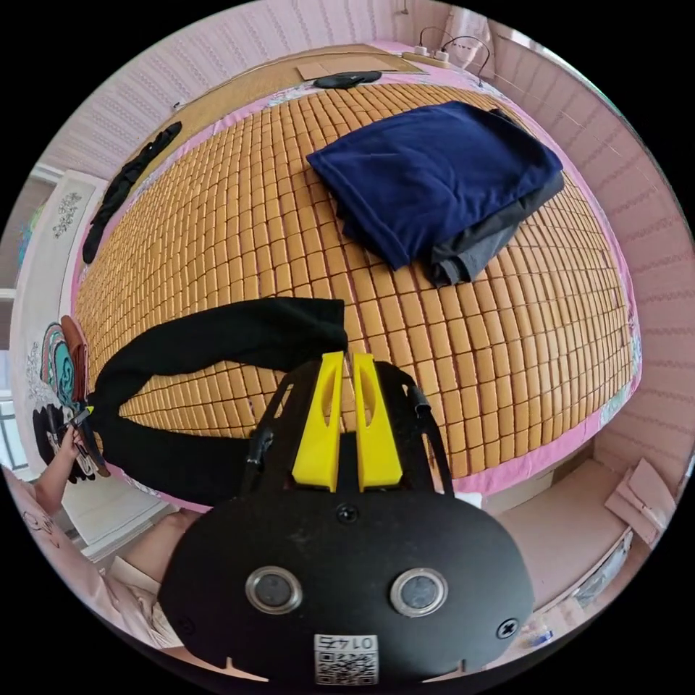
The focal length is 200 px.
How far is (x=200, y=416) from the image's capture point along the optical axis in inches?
10.08

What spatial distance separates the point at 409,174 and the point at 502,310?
19.2 cm

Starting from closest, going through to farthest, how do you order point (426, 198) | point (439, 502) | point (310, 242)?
point (439, 502), point (426, 198), point (310, 242)

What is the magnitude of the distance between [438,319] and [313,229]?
0.614 feet

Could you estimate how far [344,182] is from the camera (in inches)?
7.45

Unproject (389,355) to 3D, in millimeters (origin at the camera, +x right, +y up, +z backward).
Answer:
(45, -1, -217)

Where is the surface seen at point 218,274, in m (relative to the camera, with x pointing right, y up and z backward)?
(-0.189, 0.116, -0.248)

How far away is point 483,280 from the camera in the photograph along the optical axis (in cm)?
20.1

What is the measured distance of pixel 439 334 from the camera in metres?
0.211

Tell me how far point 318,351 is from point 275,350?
0.054 m

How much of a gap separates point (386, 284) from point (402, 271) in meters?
0.025

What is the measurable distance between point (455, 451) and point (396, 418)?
0.637 ft

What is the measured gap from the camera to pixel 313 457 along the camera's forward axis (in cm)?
6.3

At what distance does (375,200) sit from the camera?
0.188m

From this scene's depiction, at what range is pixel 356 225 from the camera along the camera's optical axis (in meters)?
0.203

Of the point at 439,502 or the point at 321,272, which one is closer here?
the point at 439,502

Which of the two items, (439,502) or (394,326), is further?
(394,326)

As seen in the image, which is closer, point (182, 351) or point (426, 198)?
point (426, 198)

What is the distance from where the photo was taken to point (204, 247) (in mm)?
253

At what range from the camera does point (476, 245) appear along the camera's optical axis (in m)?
0.178

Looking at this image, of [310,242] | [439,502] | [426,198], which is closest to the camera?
[439,502]

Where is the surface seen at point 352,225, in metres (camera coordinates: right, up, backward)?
(0.005, 0.147, -0.206)

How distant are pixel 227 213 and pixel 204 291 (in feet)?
0.432
